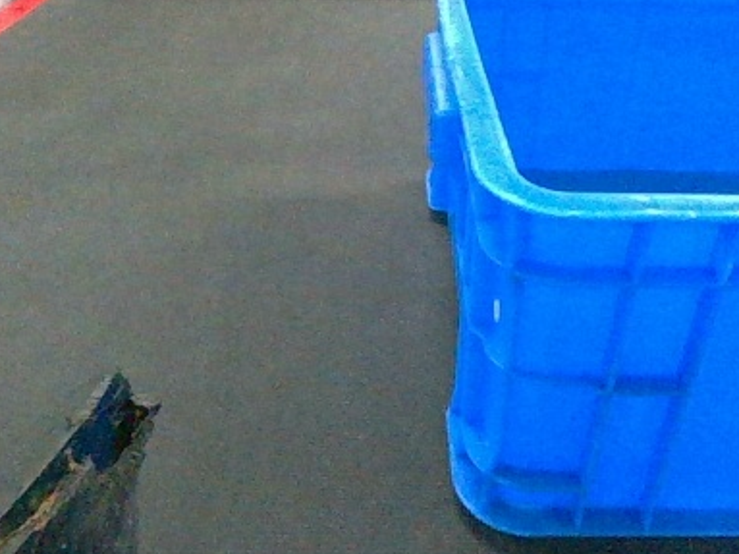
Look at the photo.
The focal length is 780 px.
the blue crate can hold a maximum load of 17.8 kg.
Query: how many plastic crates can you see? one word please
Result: one
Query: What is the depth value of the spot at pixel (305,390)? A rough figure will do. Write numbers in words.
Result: sixteen inches
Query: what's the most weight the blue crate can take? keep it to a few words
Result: 17.8 kg
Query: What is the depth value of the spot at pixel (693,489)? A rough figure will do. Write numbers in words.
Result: thirteen inches
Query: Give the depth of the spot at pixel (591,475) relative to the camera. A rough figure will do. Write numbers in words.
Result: twelve inches
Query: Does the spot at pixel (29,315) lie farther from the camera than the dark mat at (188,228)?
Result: no
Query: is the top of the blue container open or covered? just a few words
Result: it's open on top
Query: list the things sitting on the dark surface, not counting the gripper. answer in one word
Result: crate
